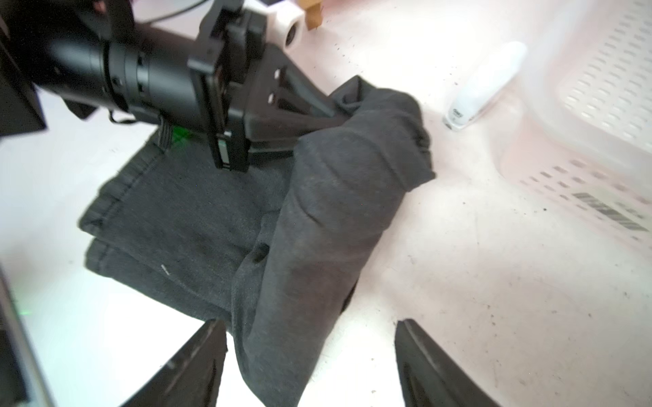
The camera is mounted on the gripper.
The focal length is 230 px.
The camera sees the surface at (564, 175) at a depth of 14 centimetres.
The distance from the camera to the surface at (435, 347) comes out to 7 centimetres.
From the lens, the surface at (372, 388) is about 18 centimetres away.
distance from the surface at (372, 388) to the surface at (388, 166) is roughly 16 centimetres
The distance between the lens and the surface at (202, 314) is 19 centimetres.
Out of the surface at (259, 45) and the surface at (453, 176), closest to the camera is the surface at (259, 45).
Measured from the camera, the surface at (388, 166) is 14 centimetres away.
